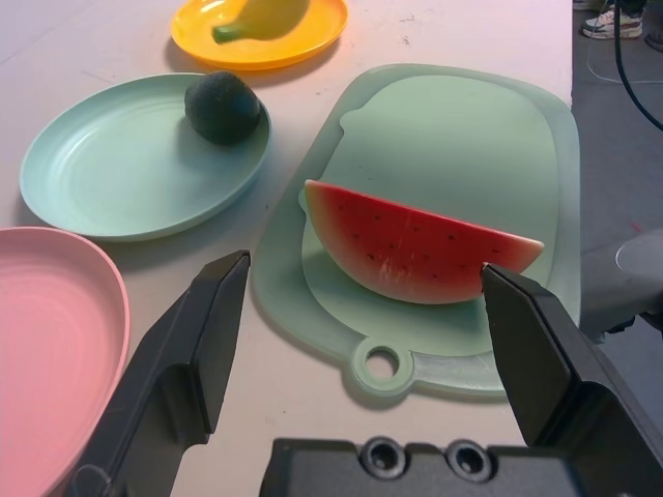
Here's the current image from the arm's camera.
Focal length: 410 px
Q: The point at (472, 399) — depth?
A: approx. 222 mm
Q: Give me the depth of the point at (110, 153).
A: approx. 359 mm
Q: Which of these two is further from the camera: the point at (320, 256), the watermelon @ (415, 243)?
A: the point at (320, 256)
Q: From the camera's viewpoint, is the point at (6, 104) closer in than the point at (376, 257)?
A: no
